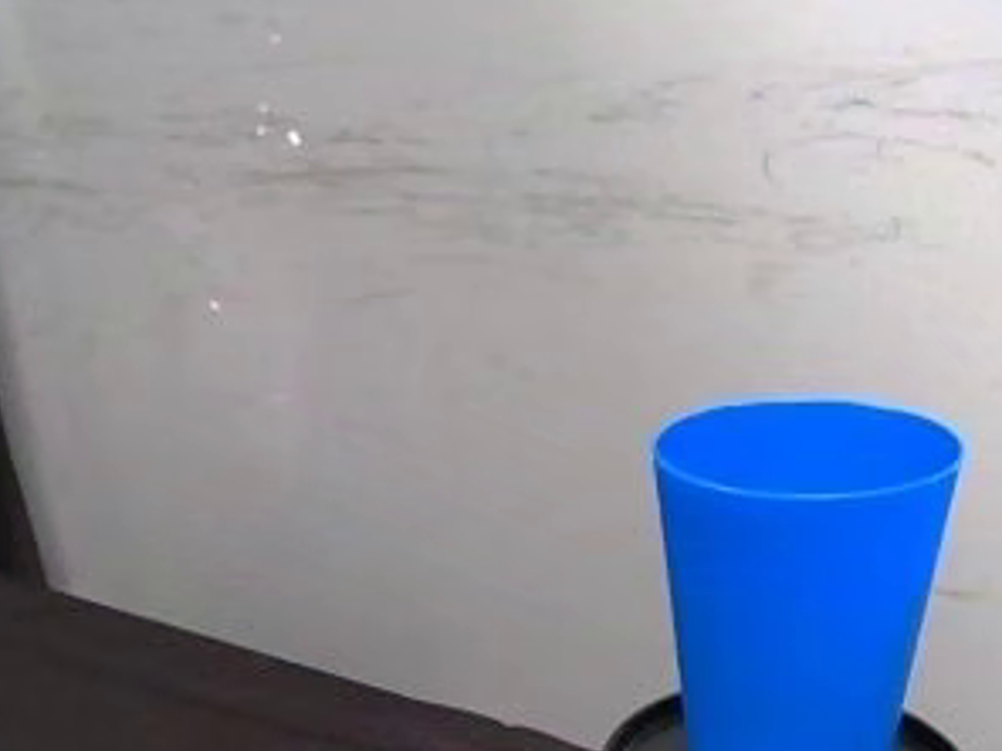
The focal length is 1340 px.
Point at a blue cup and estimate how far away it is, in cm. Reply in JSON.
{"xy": [803, 502], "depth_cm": 25.7}
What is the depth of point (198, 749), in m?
0.526
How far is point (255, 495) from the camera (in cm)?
98.3
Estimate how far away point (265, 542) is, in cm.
99.4
